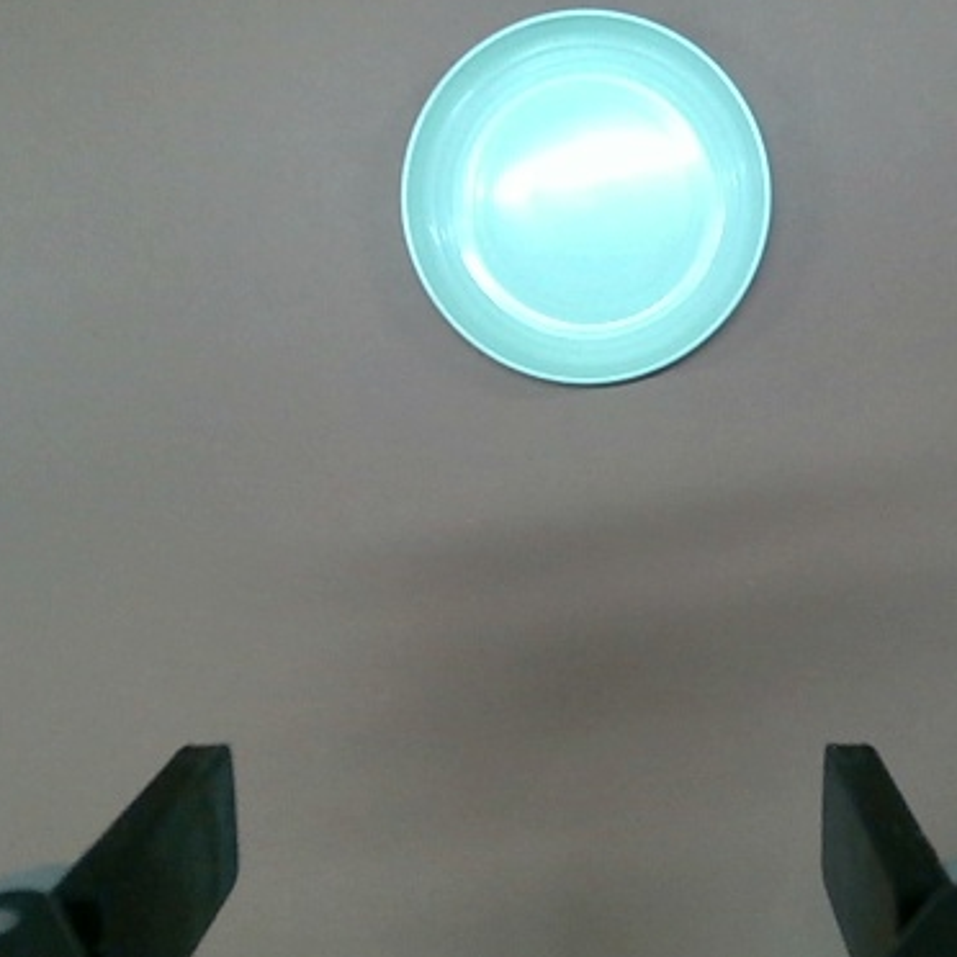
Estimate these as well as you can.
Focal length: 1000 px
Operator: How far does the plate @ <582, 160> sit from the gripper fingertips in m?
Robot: 0.427
